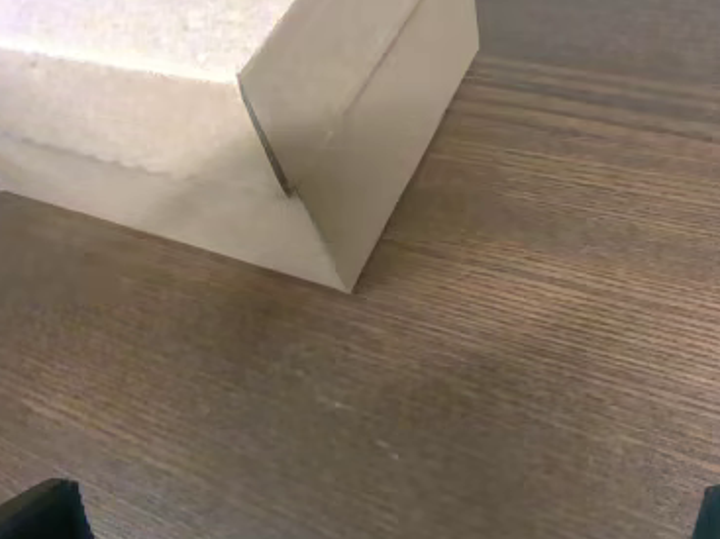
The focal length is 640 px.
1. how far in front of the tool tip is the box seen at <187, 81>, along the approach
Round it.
around 9 cm
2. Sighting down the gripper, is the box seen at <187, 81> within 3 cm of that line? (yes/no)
no
